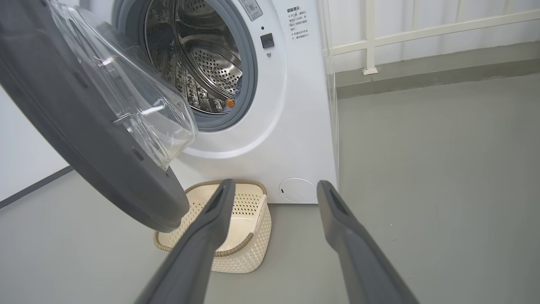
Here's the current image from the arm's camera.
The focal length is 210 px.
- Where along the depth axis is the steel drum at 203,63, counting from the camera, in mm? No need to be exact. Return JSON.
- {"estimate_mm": 729}
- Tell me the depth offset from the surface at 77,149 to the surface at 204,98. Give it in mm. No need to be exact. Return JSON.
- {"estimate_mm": 557}
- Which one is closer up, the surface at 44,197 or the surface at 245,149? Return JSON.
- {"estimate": "surface at 245,149"}
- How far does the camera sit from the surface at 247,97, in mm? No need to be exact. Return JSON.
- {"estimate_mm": 450}
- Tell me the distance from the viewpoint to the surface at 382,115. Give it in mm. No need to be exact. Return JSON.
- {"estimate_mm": 883}
